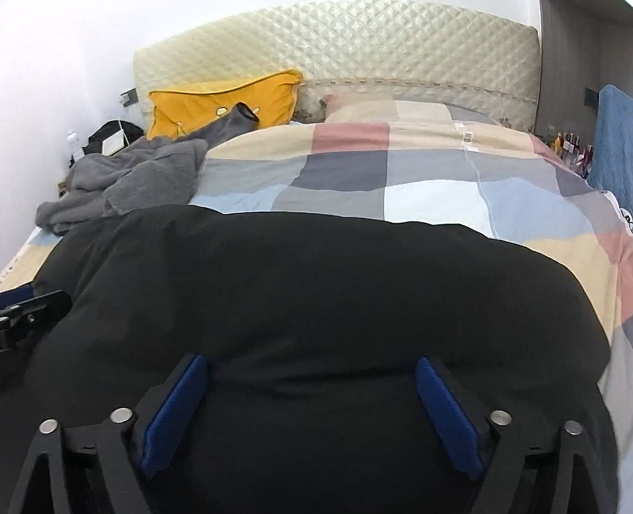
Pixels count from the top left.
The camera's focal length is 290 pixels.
> Distance of the surface at (445, 151) from the lens? Answer in a sentence.
The distance from the camera to the surface at (445, 151) comes out to 0.573 m.
> Distance of the surface at (366, 386) from the lens? Answer in a sentence.
Relative to the camera, the surface at (366, 386) sits at a depth of 0.104 m.
> how far is the surface at (188, 187) from the surface at (290, 145) in real life
Answer in a sentence.
The estimated distance from the surface at (188, 187) to the surface at (290, 145) is 0.254 m.
> The surface at (392, 317) nearer to the lens than the surface at (290, 145)? True or false?
True.
> Could you work out the distance between the surface at (366, 386) and the surface at (337, 357)? Answer in a sentence.
The surface at (366, 386) and the surface at (337, 357) sit about 0.016 m from each other.
